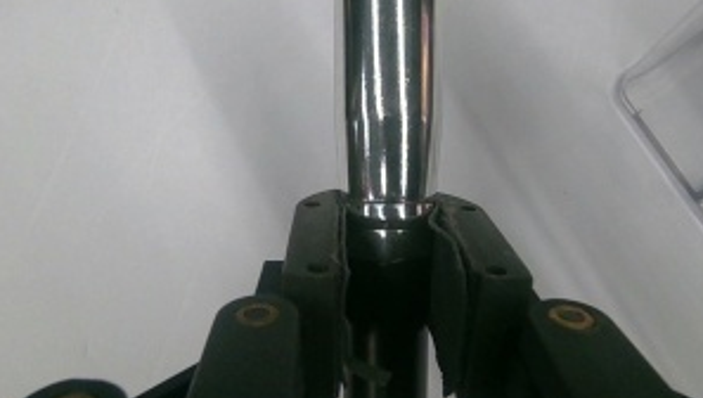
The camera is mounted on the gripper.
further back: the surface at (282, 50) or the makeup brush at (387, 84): the surface at (282, 50)
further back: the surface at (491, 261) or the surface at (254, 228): the surface at (254, 228)
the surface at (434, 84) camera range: 10.1 centimetres
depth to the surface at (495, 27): 17.1 centimetres
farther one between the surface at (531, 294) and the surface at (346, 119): the surface at (346, 119)
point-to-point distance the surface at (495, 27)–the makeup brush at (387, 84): 9.1 centimetres
